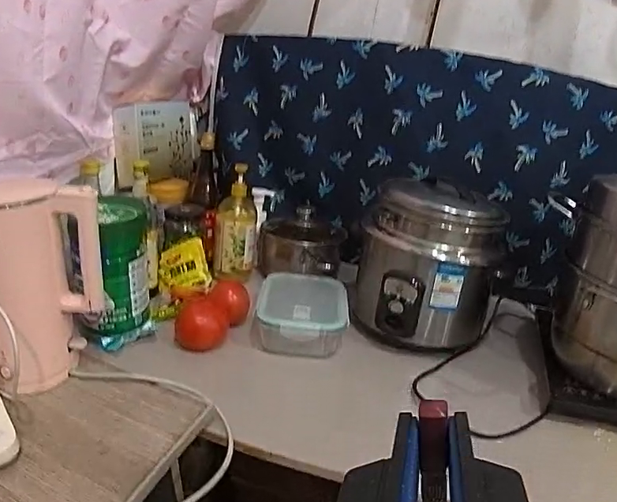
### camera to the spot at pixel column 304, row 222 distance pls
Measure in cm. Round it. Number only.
102

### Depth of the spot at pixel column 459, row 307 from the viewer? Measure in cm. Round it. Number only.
76

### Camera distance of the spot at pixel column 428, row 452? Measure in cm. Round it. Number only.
11

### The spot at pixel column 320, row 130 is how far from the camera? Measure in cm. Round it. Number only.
106

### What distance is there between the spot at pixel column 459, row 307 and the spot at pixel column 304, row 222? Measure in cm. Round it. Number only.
39

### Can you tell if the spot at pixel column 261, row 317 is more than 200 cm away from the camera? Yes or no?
no

